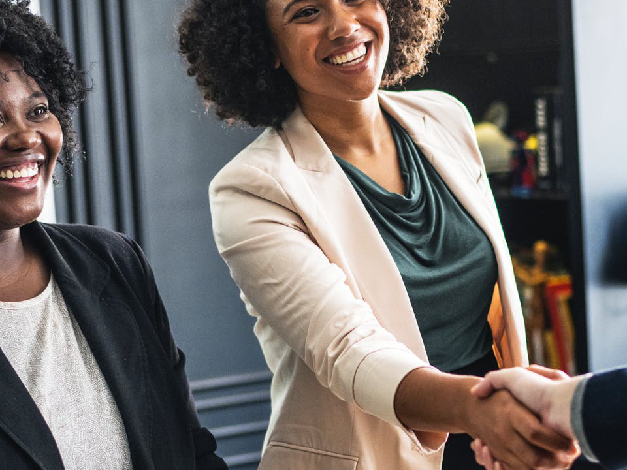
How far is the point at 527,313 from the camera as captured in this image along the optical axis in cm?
314

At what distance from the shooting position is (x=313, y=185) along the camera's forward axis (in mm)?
1570

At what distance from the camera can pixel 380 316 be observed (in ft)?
4.96

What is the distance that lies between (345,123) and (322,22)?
7.4 inches

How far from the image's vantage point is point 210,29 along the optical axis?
172cm

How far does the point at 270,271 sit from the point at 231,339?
1.53m

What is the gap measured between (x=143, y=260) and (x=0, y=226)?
0.29 meters

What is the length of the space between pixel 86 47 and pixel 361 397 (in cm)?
175

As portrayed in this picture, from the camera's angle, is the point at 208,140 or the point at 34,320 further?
the point at 208,140

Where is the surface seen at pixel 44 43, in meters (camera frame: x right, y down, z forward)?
(-0.46, -0.33, 1.55)

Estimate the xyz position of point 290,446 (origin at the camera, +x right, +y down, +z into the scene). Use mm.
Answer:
(-39, 367, 1566)

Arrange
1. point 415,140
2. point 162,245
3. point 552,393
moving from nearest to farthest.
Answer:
point 552,393, point 415,140, point 162,245

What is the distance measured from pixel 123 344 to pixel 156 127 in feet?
4.70

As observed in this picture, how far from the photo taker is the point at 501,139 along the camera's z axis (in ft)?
10.8

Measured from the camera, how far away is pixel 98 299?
1.53m

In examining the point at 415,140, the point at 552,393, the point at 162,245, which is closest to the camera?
the point at 552,393

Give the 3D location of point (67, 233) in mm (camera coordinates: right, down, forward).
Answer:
(-438, -3, 1614)

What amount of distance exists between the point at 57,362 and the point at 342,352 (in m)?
0.45

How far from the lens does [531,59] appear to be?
330 cm

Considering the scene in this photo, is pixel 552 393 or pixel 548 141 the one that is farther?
pixel 548 141

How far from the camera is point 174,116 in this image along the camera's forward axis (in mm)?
2856

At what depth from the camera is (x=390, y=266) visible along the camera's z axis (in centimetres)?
153

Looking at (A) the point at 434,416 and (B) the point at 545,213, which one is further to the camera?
(B) the point at 545,213
